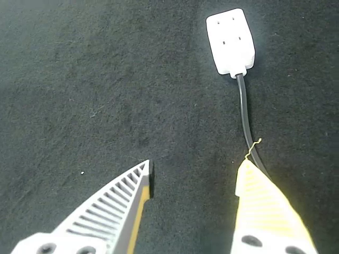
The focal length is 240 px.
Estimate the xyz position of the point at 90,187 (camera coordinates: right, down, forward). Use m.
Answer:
(-0.058, 0.050, 0.191)

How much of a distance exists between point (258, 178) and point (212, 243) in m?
0.068

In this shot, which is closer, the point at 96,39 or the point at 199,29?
the point at 199,29

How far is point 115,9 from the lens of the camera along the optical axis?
0.267 meters

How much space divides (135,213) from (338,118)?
151mm

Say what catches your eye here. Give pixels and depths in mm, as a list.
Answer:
- socket [231,37]: 188 mm

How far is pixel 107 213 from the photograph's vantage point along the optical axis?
0.089 metres

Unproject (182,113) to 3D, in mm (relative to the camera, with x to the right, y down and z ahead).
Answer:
(15, -8, 195)

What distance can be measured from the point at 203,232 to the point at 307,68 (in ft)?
0.469

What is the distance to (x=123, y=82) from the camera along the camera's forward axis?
0.224 meters

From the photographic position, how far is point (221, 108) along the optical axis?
18.8 centimetres

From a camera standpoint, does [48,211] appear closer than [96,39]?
Yes

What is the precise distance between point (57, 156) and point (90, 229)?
0.480 ft

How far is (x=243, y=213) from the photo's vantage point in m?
0.094

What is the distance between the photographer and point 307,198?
150 millimetres

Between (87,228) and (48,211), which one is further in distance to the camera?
(48,211)

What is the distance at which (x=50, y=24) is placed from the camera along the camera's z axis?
0.936ft

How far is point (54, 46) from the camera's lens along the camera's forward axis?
268 millimetres
